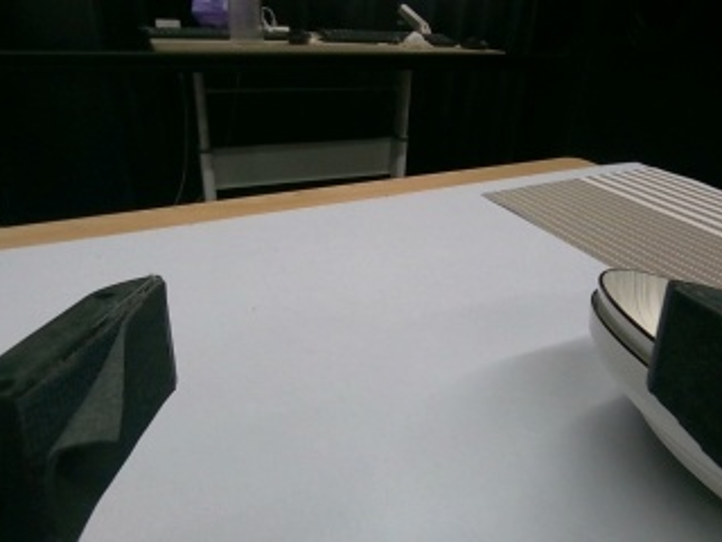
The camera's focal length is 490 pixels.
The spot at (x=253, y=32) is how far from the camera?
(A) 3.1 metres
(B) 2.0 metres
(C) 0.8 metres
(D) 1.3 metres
(D) 1.3 metres
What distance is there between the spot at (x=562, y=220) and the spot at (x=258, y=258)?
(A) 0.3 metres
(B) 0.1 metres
(A) 0.3 metres
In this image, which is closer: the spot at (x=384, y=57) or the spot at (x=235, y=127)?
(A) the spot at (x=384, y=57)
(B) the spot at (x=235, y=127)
(A) the spot at (x=384, y=57)
